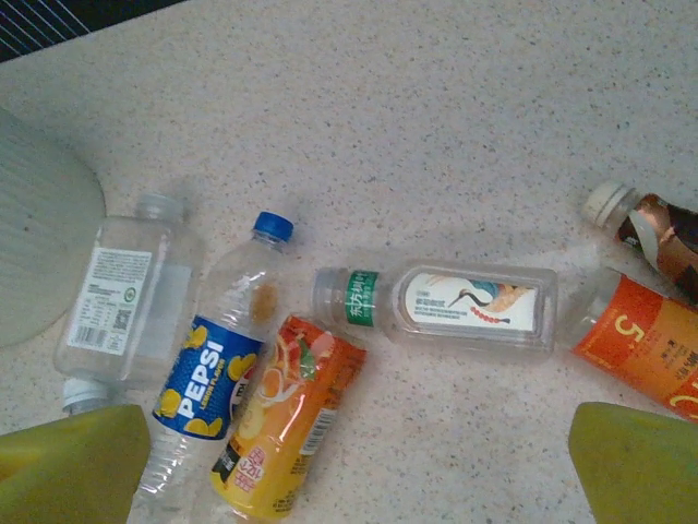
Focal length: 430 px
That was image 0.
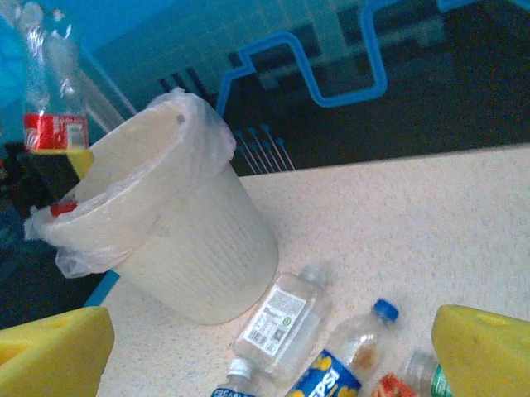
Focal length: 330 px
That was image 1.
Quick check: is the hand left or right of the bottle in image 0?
Left.
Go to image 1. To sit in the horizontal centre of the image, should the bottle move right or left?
Left.
